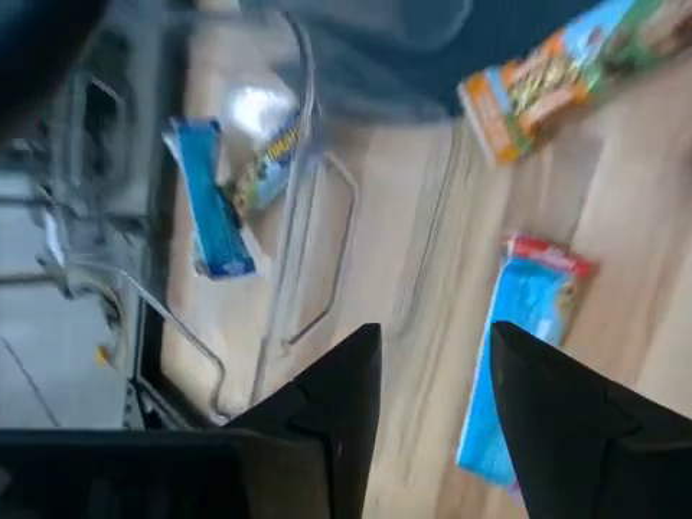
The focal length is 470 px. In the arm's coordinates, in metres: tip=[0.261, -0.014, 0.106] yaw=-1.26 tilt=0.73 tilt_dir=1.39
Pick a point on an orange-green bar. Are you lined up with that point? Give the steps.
Orange-green bar: at (587, 65)
Spot straight below the gripper: (587, 301)
Offset right in the image ≈ 0.005 m
Offset up in the image ≈ 0.094 m
Image right, in the arm's axes = (cos(yaw), sin(yaw)) = (cos(-1.26), sin(-1.26)) = (0.306, -0.952)
Image up, in the arm's axes = (-sin(yaw), cos(yaw)) = (0.952, 0.306)
Move = offset right × image right + offset up × image up = 0.005 × (0.306, -0.952) + 0.094 × (0.952, 0.306) = (0.091, 0.024) m
Target = tip + move = (0.261, -0.014) + (0.091, 0.024) = (0.352, 0.010) m
Length of the move = √(0.091² + 0.024²) = 0.094 m
Lined up (within 0.02 m)? 0.094 ≥ 0.02, so no
